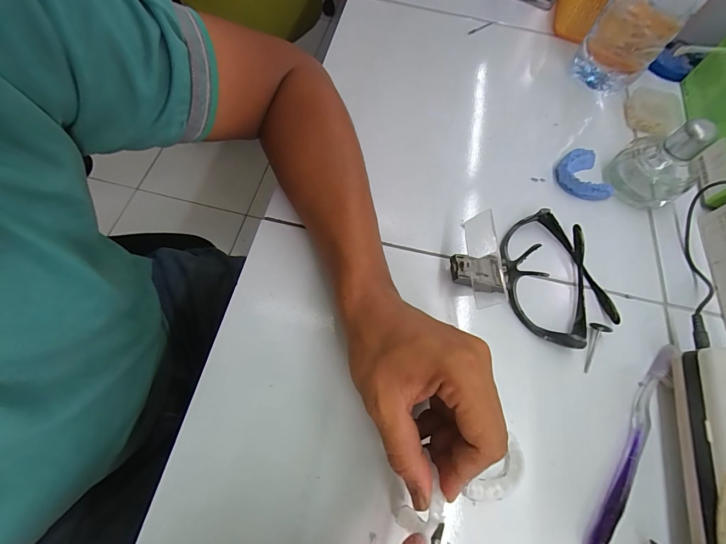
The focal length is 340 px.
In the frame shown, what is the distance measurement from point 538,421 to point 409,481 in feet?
0.440

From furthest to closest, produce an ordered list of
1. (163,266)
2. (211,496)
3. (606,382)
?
(163,266) > (606,382) > (211,496)

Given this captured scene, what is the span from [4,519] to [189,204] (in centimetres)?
116.7

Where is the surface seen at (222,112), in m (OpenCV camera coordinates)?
(-0.131, -0.149, 0.320)

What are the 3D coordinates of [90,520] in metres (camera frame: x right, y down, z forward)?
(-0.316, 0.288, 0.399)

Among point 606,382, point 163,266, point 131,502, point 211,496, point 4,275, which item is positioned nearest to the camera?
point 4,275

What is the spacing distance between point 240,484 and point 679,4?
632mm

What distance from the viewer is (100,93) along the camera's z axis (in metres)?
0.214

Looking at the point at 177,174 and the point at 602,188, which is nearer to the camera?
the point at 602,188

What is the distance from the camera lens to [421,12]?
0.519 meters

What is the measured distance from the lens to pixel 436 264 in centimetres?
33.3

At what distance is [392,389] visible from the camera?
0.218 m

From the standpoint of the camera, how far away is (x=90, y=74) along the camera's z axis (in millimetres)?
204

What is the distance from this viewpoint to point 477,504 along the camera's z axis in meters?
0.251

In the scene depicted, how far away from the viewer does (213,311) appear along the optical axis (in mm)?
511

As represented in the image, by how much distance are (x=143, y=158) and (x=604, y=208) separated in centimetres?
133.4

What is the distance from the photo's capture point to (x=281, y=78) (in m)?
0.304

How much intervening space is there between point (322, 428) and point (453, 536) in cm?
11.8

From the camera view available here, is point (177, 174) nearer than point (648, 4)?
No

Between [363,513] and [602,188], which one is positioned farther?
[602,188]

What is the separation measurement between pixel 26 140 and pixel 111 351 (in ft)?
0.701

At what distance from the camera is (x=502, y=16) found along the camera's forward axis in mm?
516

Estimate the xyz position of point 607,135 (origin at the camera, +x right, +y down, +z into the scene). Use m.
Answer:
(0.345, -0.193, 0.486)
